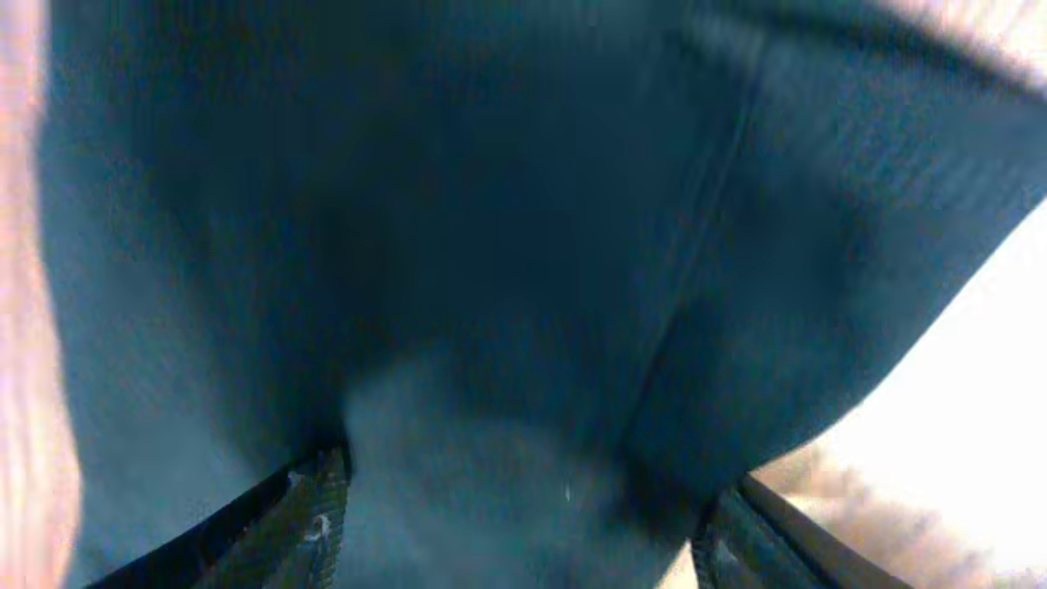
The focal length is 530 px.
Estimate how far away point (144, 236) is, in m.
0.102
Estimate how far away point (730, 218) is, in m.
0.074
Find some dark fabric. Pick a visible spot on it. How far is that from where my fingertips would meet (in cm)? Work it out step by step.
Where the fingertips would meet: at (517, 487), depth ≈ 9.5 cm
Dark fabric: at (543, 242), depth ≈ 8.1 cm
Ahead = object depth − fingertip depth = 8.1 − 9.5 = -1.4 cm
Right of the fingertips ≈ 0.4 cm
Down from the fingertips ≈ -4.2 cm
Total distance = √(ahead² + right² + down²) = √((-1.4)² + 0.4² + (-4.2)²) = 4.4 cm
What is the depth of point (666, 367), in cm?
8.6
